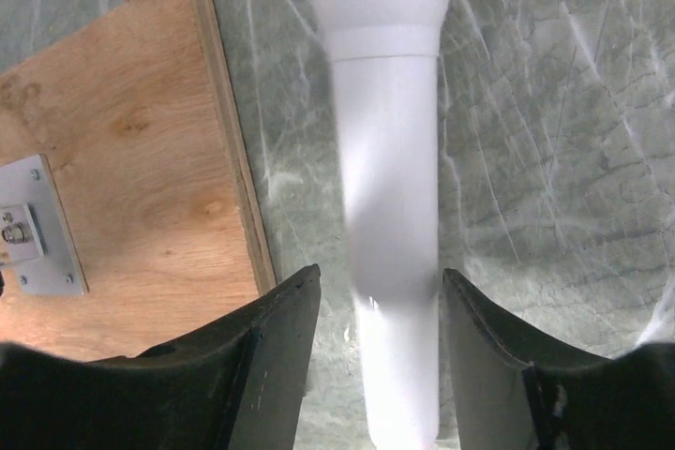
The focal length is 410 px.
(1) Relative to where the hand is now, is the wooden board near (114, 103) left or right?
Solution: left
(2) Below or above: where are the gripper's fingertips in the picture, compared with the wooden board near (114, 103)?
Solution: below
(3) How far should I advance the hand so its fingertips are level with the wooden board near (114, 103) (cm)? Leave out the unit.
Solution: 11
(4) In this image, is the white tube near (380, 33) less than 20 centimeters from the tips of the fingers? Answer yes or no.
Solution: yes
